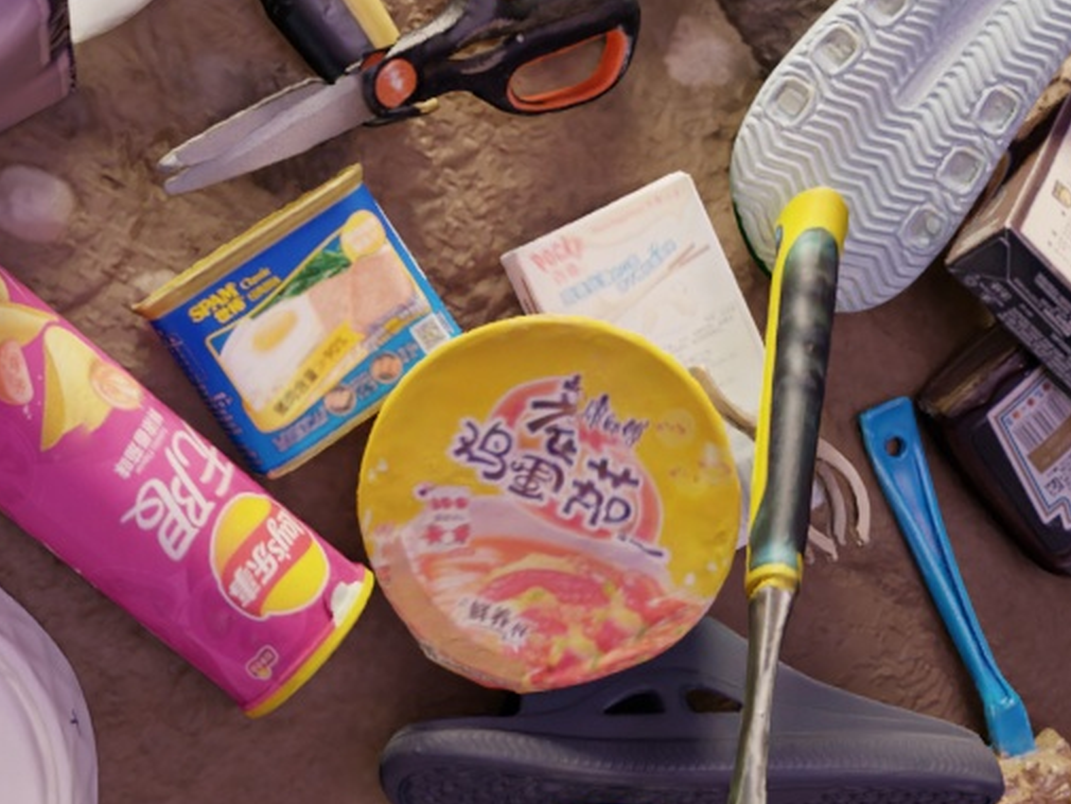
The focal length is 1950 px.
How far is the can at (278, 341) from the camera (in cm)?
76.0
